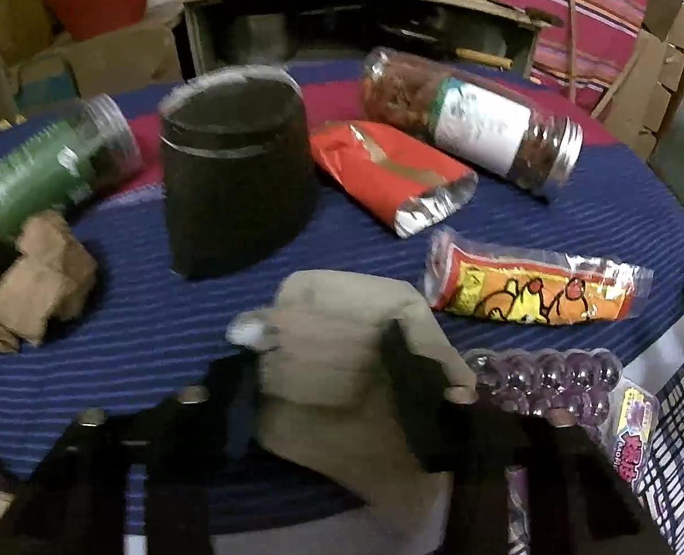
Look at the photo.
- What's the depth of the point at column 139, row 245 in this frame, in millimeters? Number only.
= 158
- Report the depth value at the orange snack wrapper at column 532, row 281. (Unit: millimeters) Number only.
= 132
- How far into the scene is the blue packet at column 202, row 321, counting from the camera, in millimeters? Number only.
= Blue packet not found
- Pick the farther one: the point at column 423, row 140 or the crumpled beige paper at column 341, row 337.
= point at column 423, row 140
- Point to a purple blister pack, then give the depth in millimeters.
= column 555, row 382, 119 mm
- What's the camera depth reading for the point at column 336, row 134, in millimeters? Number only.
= 181
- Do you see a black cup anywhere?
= Yes
